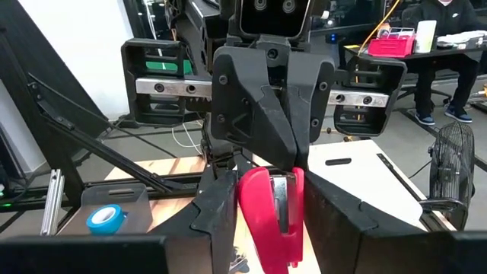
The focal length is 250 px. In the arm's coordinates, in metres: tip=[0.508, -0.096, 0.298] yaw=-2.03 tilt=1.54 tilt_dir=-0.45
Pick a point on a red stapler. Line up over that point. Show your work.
Red stapler: at (270, 214)
Where the gripper would land: (272, 178)
Offset right in the image ≈ -0.002 m
Offset up in the image ≈ -0.018 m
Image right, in the arm's axes = (cos(yaw), sin(yaw)) = (cos(-2.03), sin(-2.03)) = (-0.443, -0.896)
Image up, in the arm's axes = (-sin(yaw), cos(yaw)) = (0.896, -0.443)
Move = offset right * image right + offset up * image up = -0.002 * (-0.443, -0.896) + (-0.018) * (0.896, -0.443) = (-0.015, 0.010) m
Goal = tip + move = (0.508, -0.096) + (-0.015, 0.010) = (0.493, -0.086) m
Distance to move = sqrt((-0.015)^2 + 0.010^2) = 0.018 m
Lined up before the move (within 0.02 m)? 0.018 < 0.02, so yes
